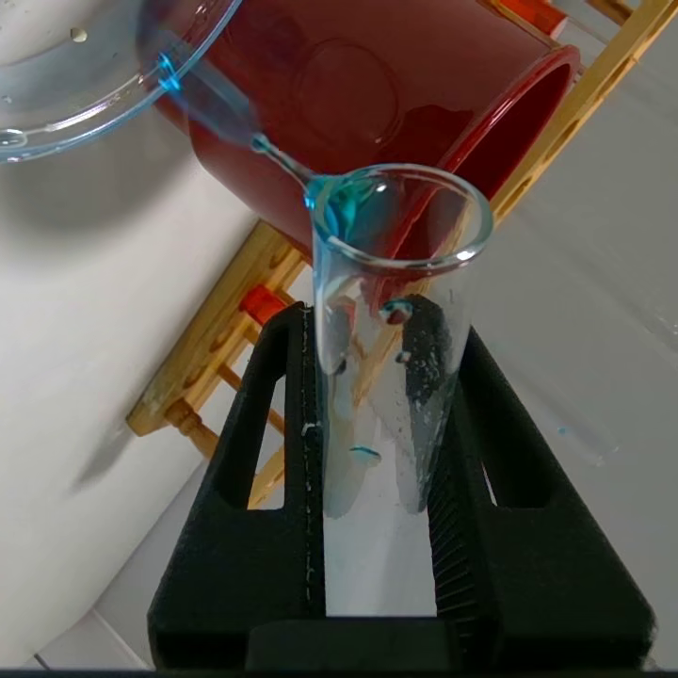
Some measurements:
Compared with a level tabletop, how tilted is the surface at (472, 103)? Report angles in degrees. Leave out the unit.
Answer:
85
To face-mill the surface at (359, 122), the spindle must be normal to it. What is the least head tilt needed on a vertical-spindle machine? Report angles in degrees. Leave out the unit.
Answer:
83
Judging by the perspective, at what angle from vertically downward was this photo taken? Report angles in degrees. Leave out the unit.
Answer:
81
